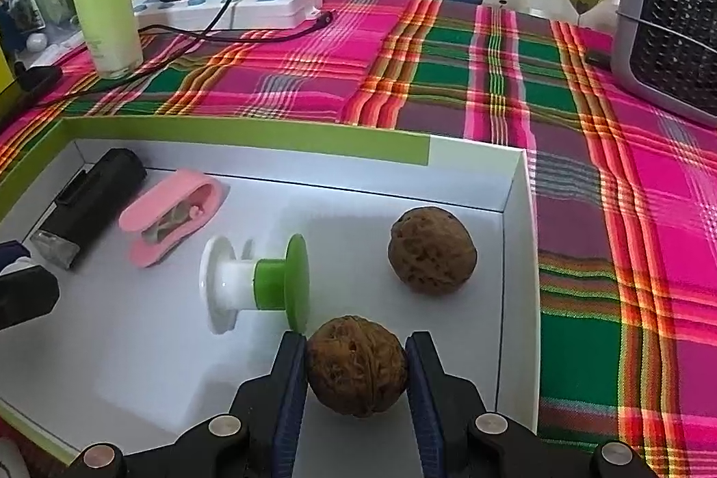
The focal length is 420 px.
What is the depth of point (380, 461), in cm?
11.4
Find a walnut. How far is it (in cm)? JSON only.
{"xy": [356, 374], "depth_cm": 10.4}
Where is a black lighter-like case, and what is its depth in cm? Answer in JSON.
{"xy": [98, 192], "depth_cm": 17.2}
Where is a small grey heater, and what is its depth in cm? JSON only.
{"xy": [691, 56], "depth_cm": 20.2}
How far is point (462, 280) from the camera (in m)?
0.139
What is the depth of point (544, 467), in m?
0.062
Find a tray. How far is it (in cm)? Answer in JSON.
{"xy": [124, 365], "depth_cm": 13.6}
